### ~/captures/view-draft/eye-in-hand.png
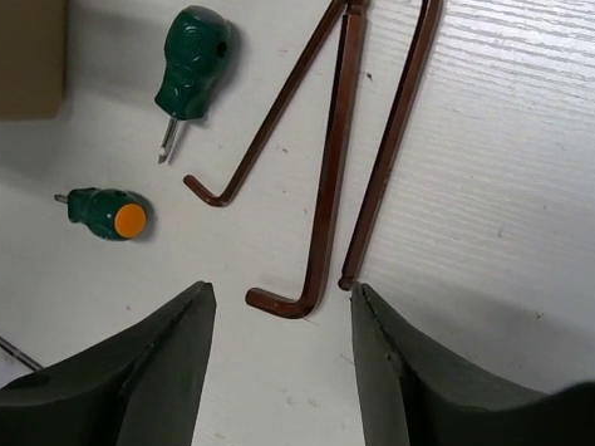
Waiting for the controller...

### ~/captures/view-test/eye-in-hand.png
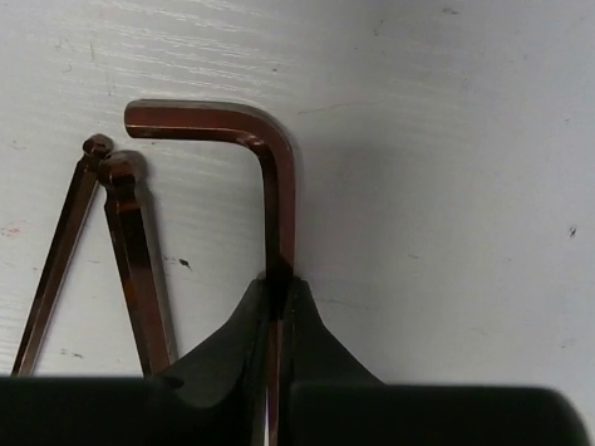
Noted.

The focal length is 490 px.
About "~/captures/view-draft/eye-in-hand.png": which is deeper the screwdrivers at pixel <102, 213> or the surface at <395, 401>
the screwdrivers at pixel <102, 213>

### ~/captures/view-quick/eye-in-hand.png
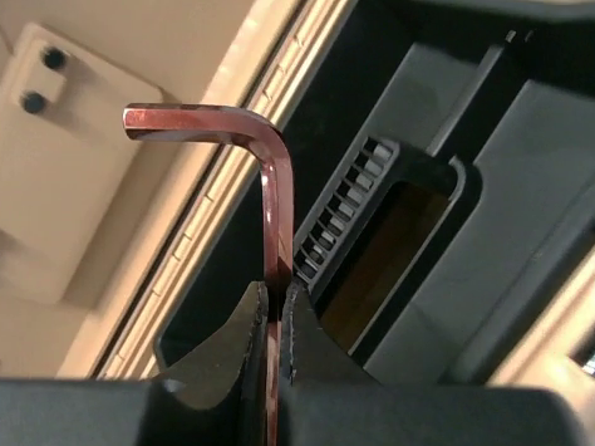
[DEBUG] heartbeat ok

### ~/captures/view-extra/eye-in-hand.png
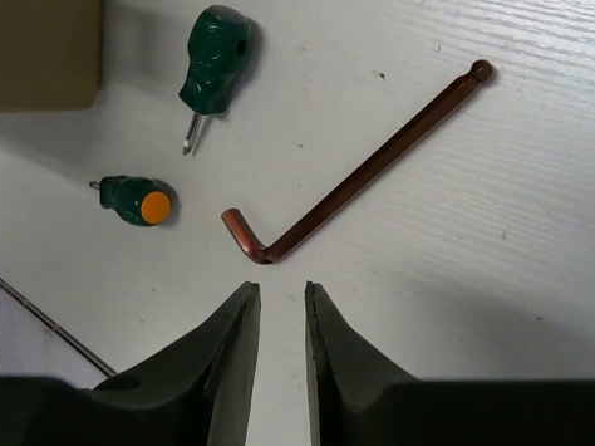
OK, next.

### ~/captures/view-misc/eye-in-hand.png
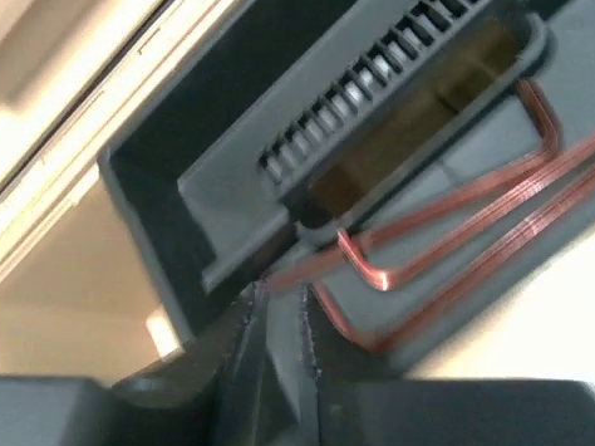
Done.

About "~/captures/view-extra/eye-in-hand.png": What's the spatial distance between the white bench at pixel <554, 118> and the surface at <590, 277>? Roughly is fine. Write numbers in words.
seven centimetres

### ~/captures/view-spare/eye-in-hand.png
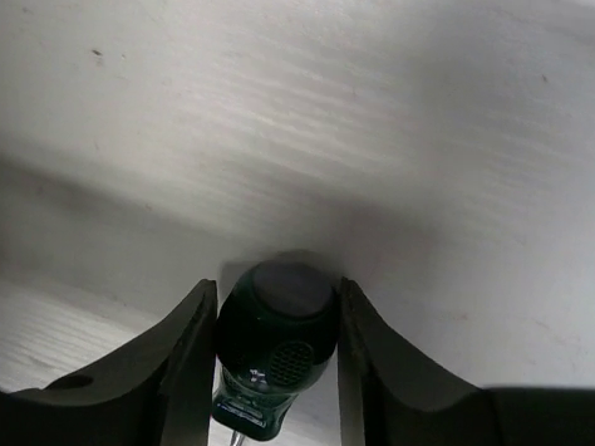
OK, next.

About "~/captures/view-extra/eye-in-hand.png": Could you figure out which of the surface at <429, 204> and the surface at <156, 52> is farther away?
the surface at <156, 52>

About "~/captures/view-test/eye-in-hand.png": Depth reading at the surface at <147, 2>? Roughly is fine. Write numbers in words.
eleven centimetres

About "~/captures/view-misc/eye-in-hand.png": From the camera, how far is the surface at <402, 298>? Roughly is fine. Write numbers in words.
twenty-two centimetres

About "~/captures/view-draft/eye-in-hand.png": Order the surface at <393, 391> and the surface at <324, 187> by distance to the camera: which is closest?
the surface at <393, 391>

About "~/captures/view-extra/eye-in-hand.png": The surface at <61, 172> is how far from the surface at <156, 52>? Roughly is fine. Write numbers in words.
sixteen centimetres

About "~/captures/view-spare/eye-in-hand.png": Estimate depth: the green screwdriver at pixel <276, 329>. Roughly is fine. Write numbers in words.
twelve centimetres

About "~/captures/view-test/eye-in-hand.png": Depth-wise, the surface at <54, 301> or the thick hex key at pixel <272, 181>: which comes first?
the thick hex key at pixel <272, 181>

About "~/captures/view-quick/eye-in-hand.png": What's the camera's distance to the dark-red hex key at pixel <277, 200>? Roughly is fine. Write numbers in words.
thirteen centimetres

